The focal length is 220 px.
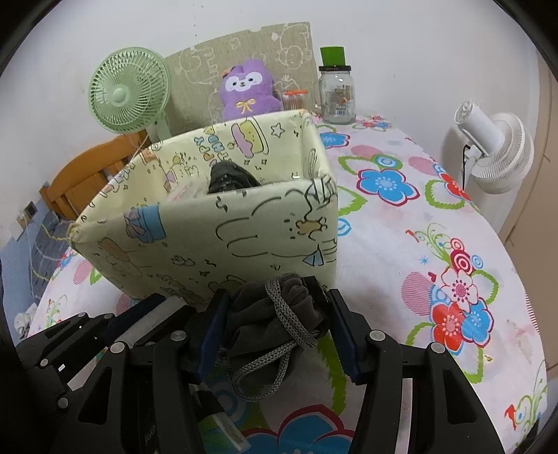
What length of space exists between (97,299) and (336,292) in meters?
0.267

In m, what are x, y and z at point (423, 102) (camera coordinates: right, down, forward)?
(0.449, -0.417, 0.441)

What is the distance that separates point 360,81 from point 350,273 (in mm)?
565

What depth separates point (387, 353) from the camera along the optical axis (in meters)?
0.063

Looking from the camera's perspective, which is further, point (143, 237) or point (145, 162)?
point (145, 162)

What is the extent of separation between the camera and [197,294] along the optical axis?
14.6cm

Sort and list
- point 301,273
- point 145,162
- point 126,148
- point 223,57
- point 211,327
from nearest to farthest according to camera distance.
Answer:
point 211,327 < point 301,273 < point 145,162 < point 223,57 < point 126,148

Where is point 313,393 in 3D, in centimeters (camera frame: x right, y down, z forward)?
(2.2, 9.5, 10.6)

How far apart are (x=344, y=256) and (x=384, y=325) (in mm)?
67

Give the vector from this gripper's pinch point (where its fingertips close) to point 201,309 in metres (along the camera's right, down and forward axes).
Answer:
(-0.062, 0.020, 0.031)

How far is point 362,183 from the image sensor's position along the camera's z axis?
0.243 metres

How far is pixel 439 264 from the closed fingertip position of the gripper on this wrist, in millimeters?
141

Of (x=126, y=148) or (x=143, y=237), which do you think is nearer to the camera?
(x=143, y=237)

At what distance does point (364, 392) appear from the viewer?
0.099 m

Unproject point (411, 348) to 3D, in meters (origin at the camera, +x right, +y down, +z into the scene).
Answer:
(0.056, 0.045, 0.068)

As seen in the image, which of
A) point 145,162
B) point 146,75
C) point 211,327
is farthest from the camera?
point 146,75

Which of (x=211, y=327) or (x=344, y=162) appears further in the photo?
(x=344, y=162)

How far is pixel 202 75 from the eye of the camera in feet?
1.457

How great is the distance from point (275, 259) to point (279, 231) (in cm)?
2.1

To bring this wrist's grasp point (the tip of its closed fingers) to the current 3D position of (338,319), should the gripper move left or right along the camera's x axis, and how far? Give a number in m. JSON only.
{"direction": "right", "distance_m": 0.027}

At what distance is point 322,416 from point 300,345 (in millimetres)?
59

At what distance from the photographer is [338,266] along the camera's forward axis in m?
0.169

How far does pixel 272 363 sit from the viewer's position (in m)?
0.090

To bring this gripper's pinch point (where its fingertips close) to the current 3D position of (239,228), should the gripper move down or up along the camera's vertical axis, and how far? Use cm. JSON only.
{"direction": "up", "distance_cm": 4.1}

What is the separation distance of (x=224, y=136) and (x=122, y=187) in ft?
0.390

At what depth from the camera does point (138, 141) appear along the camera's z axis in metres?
0.538

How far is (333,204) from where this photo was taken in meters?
0.089
